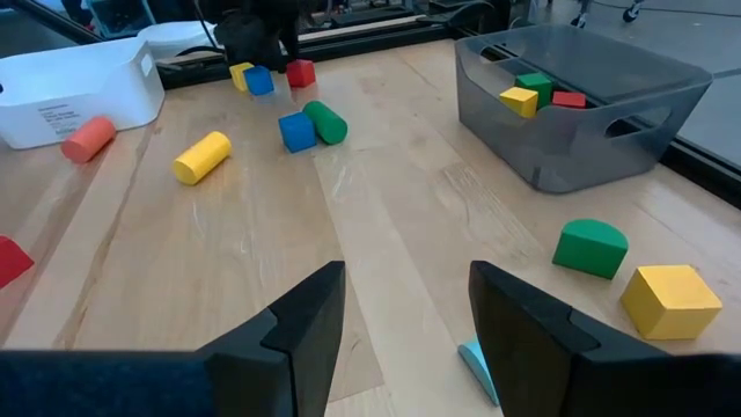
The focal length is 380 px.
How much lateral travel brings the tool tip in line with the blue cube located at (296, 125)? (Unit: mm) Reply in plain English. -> The off-center distance of the blue cube located at (296, 125) from the gripper centerline is 91 mm left.
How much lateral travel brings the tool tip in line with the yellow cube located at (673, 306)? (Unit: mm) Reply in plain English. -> The off-center distance of the yellow cube located at (673, 306) from the gripper centerline is 149 mm right.
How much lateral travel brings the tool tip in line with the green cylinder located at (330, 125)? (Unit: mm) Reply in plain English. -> The off-center distance of the green cylinder located at (330, 125) from the gripper centerline is 56 mm left.
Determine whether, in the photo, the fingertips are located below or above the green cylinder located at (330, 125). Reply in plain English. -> In the photo, the fingertips are below the green cylinder located at (330, 125).
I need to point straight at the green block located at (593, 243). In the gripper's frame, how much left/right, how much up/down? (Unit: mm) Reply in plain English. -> The alignment correction needed for the green block located at (593, 243) in the gripper frame is 132 mm right and 48 mm down.
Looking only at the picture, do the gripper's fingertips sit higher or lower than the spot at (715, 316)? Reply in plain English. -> In the picture, the gripper's fingertips appear higher than the spot at (715, 316).
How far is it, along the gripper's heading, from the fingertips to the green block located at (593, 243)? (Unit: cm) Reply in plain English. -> The fingertips would draw level with the green block located at (593, 243) after a forward move of 12.1 cm.
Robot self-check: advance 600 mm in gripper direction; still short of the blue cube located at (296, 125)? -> no
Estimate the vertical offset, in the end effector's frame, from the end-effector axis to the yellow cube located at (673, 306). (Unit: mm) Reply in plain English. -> For the arm to point straight at the yellow cube located at (673, 306), its up/down shift in the gripper's own frame is 61 mm down.
